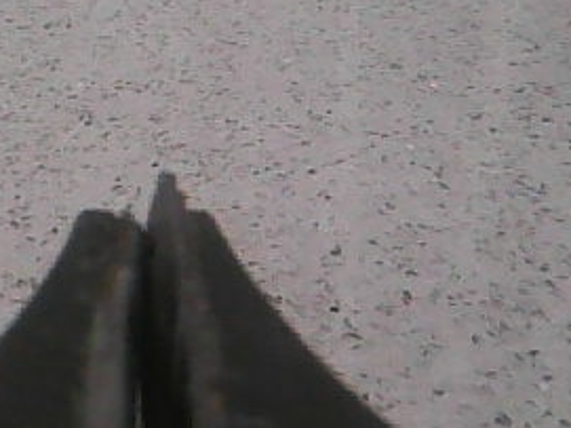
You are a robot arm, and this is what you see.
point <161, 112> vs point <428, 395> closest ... Point <428, 395>.
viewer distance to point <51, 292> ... 0.094 metres.
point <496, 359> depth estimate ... 0.223 metres.
